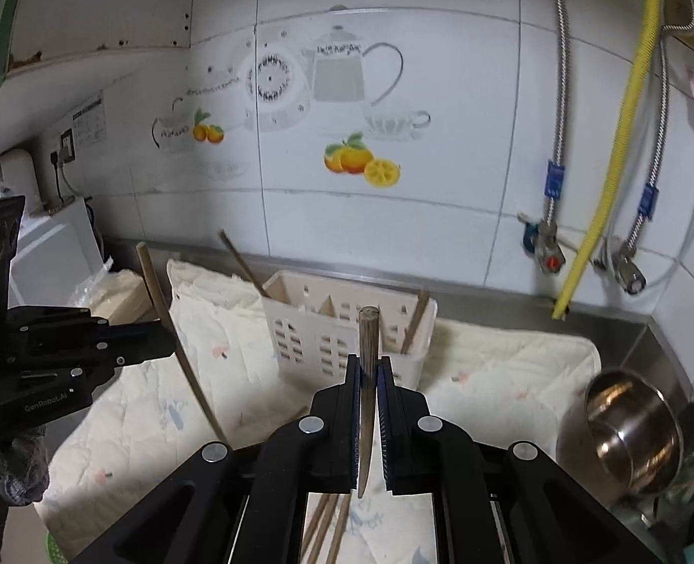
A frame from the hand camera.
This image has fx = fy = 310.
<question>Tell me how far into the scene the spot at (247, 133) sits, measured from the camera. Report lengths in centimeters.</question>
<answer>I'd say 39.1 centimetres.</answer>
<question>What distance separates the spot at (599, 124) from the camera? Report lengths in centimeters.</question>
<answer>I'd estimate 24.1 centimetres.</answer>
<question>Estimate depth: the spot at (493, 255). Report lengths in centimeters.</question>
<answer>38.3 centimetres from the camera.</answer>
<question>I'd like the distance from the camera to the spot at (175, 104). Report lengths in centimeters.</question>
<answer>Somewhere near 38.9 centimetres.</answer>
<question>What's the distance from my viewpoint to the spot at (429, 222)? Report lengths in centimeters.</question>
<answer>Roughly 38.8 centimetres from the viewpoint.</answer>
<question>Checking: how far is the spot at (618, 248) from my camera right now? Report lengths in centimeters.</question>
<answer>Its depth is about 28.8 centimetres.</answer>
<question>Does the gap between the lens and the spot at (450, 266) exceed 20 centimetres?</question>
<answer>yes</answer>
